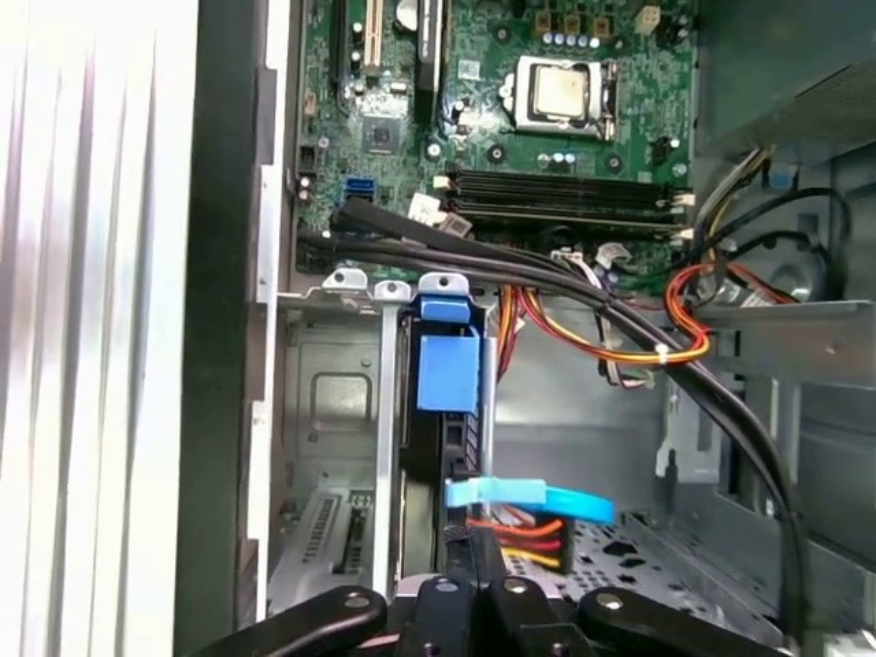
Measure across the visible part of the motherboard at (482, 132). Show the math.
Actual span ≈ 24.4 cm
Endpoints: (301, 129), (690, 137)
Span in pixels = √((690 - 301)² + (137 - 129)²) = 389 px
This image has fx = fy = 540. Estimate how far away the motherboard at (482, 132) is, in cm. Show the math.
Depth = focal length · actual span / span in pixels = 540 · 24.4 / 389 = 33.9 cm
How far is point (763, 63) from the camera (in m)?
0.289
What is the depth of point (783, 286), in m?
0.360
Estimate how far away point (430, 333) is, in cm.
19.1
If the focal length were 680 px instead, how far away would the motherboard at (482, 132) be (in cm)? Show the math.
Depth = focal length · actual span / span in pixels = 680 · 24.4 / 389 = 42.7 cm
